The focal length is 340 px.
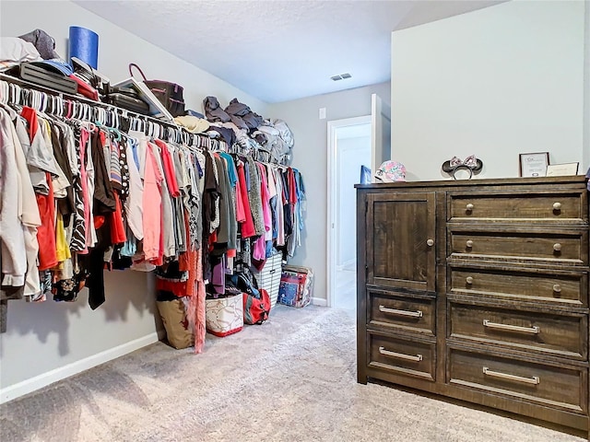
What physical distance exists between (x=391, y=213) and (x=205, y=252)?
4.37 feet

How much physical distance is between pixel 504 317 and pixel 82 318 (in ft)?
8.42

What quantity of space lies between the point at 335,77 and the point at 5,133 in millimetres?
2760

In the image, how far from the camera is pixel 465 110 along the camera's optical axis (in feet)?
7.57

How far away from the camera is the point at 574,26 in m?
2.02

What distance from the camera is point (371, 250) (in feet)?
6.87

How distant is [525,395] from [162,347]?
94.5 inches

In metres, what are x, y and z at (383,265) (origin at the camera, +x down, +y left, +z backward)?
(0.27, -0.53, -2.06)

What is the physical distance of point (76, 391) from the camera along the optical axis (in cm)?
202

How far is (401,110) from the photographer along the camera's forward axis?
8.25 feet

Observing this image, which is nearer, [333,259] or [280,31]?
[280,31]

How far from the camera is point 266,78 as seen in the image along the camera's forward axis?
3.41 meters

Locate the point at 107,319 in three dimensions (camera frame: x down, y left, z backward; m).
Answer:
(0.70, 1.34, -2.46)

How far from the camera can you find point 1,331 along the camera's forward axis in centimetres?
171

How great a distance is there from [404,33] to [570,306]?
2042 millimetres

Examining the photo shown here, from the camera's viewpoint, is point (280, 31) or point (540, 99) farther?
point (280, 31)

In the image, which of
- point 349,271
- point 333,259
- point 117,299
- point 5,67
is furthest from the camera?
point 349,271

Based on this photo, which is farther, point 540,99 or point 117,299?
point 117,299

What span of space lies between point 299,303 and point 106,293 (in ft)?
6.49

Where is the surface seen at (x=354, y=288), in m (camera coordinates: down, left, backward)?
(0.94, -0.83, -4.77)

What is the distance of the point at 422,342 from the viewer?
1959 millimetres

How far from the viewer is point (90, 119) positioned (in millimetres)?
1947

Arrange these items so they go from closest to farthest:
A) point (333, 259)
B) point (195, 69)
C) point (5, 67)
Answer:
point (5, 67), point (195, 69), point (333, 259)
